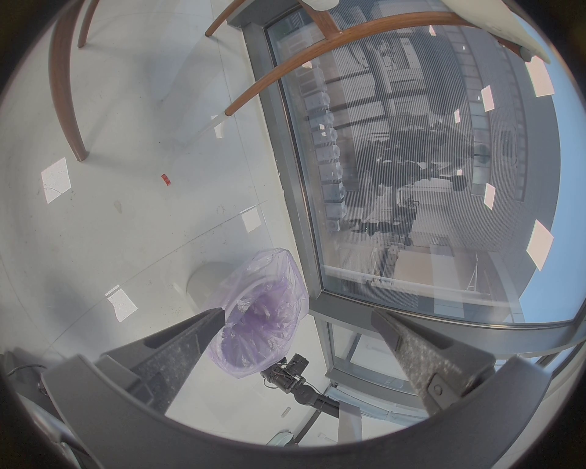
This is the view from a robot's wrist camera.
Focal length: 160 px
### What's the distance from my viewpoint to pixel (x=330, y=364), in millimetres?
1499 millimetres

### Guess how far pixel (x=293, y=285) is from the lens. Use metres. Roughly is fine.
0.38 metres

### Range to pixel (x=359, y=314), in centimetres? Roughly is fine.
77 centimetres

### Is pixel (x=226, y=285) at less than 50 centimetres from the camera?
yep

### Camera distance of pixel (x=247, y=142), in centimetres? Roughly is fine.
51 centimetres

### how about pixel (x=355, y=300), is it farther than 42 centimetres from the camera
yep

